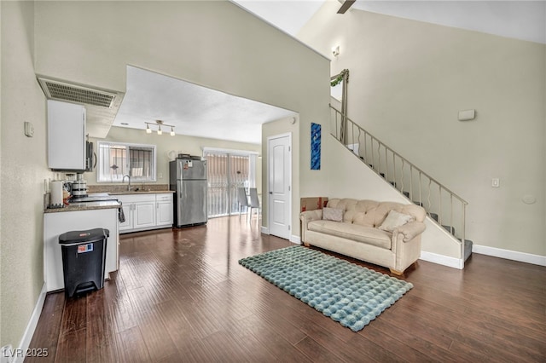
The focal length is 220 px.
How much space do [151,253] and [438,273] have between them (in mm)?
4300

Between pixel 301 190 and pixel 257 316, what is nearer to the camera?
pixel 257 316

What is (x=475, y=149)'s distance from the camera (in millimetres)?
3727

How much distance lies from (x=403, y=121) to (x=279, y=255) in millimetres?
3777

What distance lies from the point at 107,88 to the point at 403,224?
4084 mm

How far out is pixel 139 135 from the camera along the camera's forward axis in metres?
5.57

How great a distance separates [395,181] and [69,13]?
216 inches

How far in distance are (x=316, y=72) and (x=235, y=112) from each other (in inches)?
76.0

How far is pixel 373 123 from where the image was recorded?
206 inches

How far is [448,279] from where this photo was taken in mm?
2750

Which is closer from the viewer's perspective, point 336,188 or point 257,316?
point 257,316

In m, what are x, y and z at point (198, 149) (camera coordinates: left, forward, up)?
(2.22, 6.55, 0.95)

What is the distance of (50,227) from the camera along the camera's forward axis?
2355 millimetres

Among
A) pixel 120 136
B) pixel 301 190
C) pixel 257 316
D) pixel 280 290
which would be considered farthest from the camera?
pixel 120 136

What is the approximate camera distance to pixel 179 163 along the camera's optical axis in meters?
5.52

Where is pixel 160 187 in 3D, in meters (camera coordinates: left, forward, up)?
(3.01, 5.91, -0.15)

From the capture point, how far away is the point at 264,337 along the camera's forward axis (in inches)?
67.7

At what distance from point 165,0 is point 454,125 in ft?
16.1

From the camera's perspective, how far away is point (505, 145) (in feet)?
11.4

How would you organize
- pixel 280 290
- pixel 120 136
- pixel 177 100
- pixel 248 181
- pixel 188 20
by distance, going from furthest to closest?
pixel 248 181
pixel 120 136
pixel 177 100
pixel 188 20
pixel 280 290

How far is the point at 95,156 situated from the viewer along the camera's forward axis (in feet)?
15.1

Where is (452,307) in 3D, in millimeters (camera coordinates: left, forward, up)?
(-1746, 2141, -1223)

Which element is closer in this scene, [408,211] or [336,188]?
[408,211]
